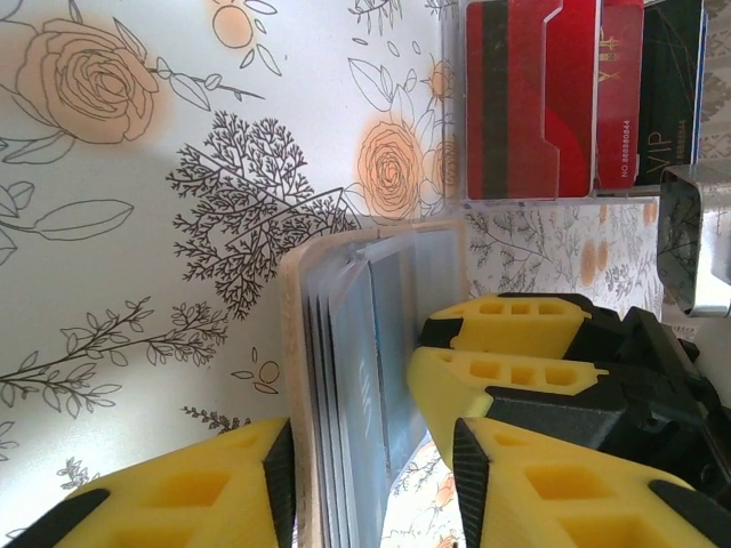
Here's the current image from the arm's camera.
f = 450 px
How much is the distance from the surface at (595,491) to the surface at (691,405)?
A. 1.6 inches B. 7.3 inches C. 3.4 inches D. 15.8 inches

C

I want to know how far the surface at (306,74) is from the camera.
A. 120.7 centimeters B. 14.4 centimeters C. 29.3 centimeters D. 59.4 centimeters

B

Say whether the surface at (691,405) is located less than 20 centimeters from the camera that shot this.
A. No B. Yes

B

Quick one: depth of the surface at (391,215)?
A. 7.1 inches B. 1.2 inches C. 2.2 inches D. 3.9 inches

A

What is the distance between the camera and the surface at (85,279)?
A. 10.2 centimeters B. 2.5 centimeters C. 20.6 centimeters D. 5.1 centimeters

A

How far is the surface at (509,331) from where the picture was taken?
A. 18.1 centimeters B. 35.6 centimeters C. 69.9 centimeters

A

